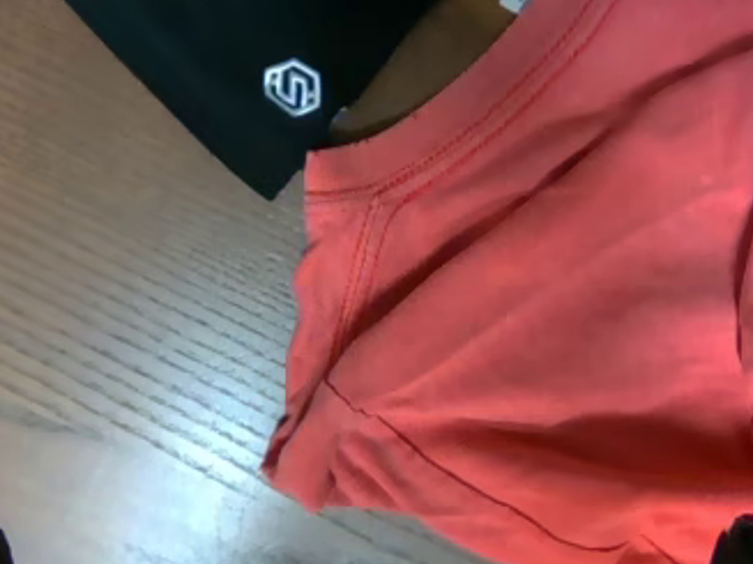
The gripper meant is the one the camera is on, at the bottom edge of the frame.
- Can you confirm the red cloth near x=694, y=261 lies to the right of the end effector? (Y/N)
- Y
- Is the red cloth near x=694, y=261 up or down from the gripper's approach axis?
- Shift down.
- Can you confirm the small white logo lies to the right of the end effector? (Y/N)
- N
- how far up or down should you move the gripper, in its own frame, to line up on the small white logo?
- Target offset 3.0 cm up.
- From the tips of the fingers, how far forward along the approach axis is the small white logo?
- The small white logo: 17.0 cm.
